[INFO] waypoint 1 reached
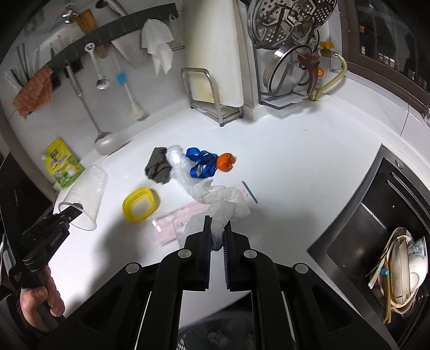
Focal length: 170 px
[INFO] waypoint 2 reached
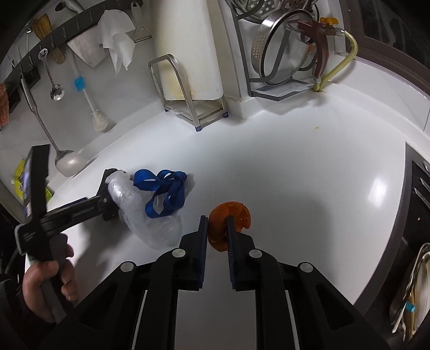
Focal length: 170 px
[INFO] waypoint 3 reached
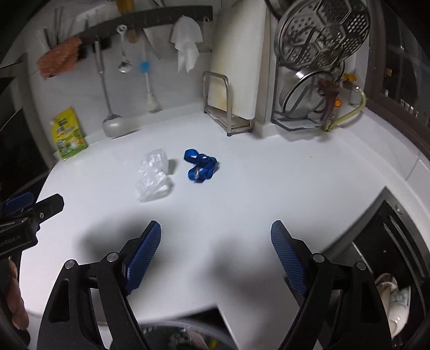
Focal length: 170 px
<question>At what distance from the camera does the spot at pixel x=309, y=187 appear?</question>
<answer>around 30.2 cm</answer>
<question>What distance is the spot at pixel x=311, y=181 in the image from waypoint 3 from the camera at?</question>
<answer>around 31.3 cm</answer>
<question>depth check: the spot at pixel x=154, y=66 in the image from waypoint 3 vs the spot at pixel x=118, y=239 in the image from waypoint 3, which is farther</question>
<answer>the spot at pixel x=154, y=66 in the image from waypoint 3</answer>
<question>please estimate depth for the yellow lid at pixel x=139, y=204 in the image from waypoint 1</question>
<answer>around 31.9 cm</answer>
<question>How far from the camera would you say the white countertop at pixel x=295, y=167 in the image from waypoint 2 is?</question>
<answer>around 20.9 cm</answer>
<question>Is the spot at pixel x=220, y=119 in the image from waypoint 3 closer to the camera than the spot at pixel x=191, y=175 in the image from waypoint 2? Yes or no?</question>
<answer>no</answer>
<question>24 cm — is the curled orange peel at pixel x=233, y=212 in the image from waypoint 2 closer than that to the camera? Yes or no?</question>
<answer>yes</answer>
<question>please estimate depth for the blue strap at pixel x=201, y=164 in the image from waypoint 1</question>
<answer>around 31.9 cm</answer>
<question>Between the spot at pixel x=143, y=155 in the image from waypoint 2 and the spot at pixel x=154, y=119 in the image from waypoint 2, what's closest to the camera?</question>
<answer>the spot at pixel x=143, y=155 in the image from waypoint 2</answer>
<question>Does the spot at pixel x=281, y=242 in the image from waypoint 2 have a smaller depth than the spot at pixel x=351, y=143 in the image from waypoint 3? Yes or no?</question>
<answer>yes</answer>
